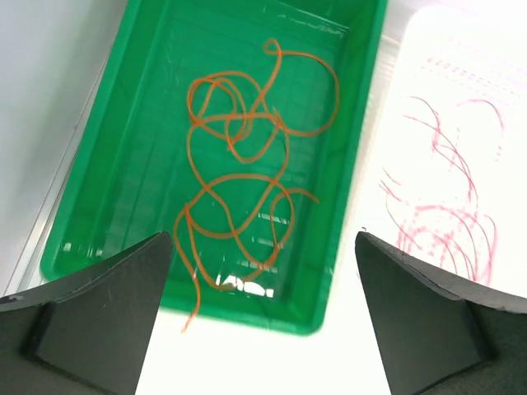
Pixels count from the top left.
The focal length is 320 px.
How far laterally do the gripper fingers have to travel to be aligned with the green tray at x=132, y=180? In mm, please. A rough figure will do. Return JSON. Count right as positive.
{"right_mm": -138}

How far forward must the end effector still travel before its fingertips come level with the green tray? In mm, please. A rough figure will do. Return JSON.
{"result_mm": 150}

